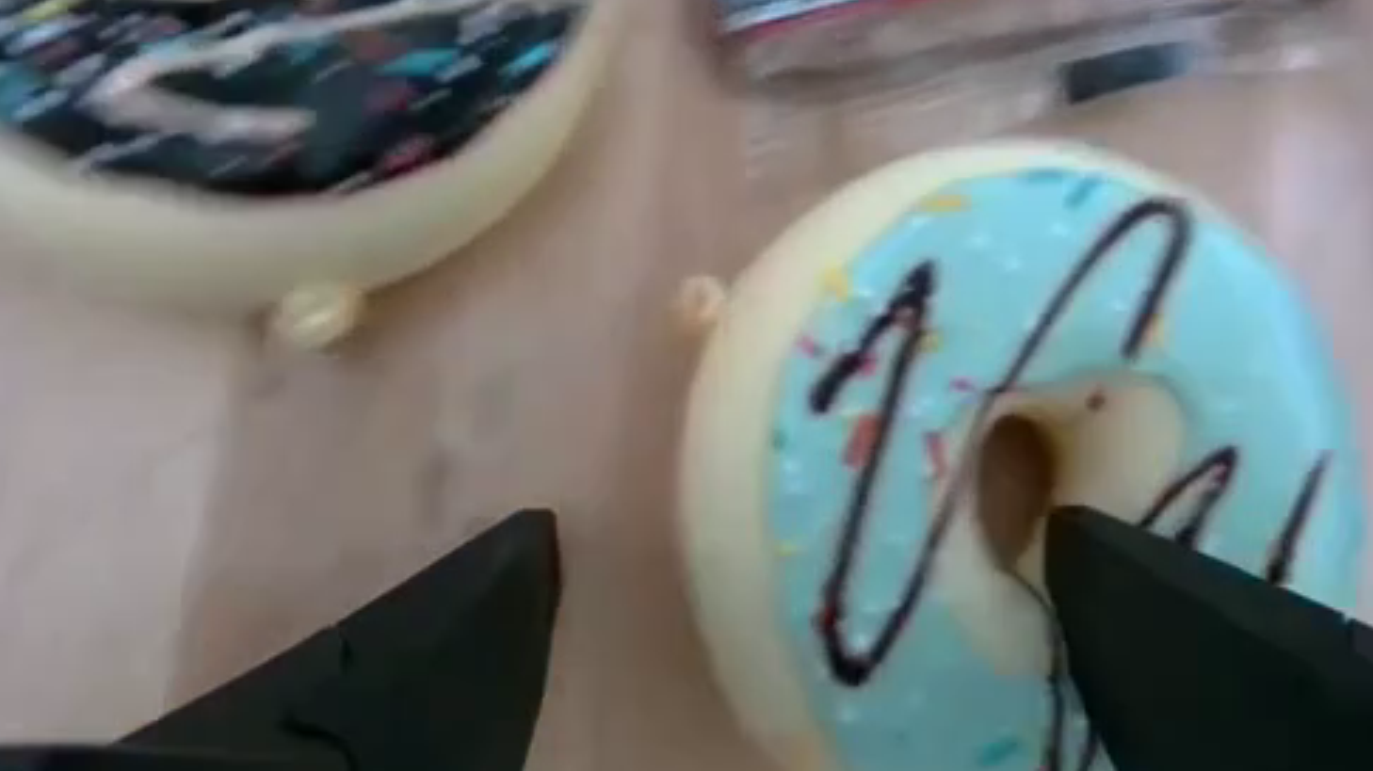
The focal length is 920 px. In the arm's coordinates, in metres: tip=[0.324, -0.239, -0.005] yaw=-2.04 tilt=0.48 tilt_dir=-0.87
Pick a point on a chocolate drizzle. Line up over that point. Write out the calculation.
Chocolate drizzle: pixel (950, 506)
Going straight down, the gripper lands at: (792, 539)
Error right in the image ≈ 0.011 m
Error up in the image ≈ 0.005 m
Image right, in the arm's axes = (cos(yaw), sin(yaw)) = (cos(-2.04), sin(-2.04)) = (-0.452, -0.892)
Image up, in the arm's axes = (-sin(yaw), cos(yaw)) = (0.892, -0.452)
Move = error right * image right + error up * image up = 0.011 * (-0.452, -0.892) + 0.005 * (0.892, -0.452) = (-0.001, -0.012) m
New position = tip + move = (0.324, -0.239) + (-0.001, -0.012) = (0.323, -0.251) m
Length of the move = sqrt((-0.001)^2 + (-0.012)^2) = 0.012 m
Lined up to begin with (within 0.02 m)? 0.012 < 0.02, so yes
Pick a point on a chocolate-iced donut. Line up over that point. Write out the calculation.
Chocolate-iced donut: pixel (221, 57)
Going straight down, the gripper lands at: (792, 539)
Error right in the image ≈ -0.059 m
Error up in the image ≈ 0.046 m
Image right, in the arm's axes = (cos(yaw), sin(yaw)) = (cos(-2.04), sin(-2.04)) = (-0.452, -0.892)
Image up, in the arm's axes = (-sin(yaw), cos(yaw)) = (0.892, -0.452)
Move = error right * image right + error up * image up = -0.059 * (-0.452, -0.892) + 0.046 * (0.892, -0.452) = (0.068, 0.032) m
New position = tip + move = (0.324, -0.239) + (0.068, 0.032) = (0.392, -0.207) m
Length of the move = sqrt(0.068^2 + 0.032^2) = 0.075 m
Lined up to begin with (within 0.02 m)? 0.075 >= 0.02, so no
